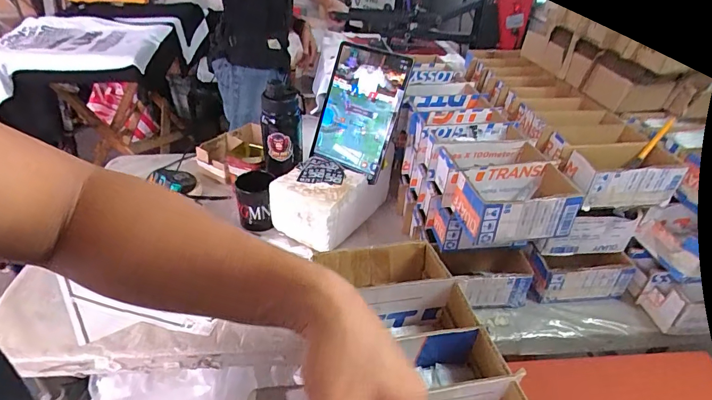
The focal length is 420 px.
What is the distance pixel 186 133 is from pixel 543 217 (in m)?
2.316

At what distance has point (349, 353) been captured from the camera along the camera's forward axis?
252 mm

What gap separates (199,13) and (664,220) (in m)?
2.632

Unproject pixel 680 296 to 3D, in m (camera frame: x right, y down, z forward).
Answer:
(0.502, 0.149, 0.655)

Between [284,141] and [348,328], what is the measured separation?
60.0cm

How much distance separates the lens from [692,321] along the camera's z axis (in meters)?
0.659

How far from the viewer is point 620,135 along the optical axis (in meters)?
0.798

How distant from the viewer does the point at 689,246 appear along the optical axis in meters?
0.661

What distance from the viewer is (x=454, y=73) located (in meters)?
0.991

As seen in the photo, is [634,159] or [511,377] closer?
[511,377]

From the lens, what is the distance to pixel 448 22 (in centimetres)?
160.0

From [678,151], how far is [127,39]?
6.364 ft

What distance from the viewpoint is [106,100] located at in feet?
8.272

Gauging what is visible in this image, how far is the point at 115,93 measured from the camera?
2509 mm

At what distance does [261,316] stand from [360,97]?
61.5 cm

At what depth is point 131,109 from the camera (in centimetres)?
254.3

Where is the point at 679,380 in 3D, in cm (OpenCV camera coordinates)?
(35.5, 19.8, 46.6)

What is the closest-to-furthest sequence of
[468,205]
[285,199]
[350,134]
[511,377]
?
[511,377] < [468,205] < [285,199] < [350,134]

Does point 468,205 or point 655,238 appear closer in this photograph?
point 468,205

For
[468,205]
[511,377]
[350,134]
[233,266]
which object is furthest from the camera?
[350,134]

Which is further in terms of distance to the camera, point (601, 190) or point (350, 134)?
point (350, 134)

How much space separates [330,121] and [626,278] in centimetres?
61.6

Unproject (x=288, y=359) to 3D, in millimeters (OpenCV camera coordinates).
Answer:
(-101, 238, 634)
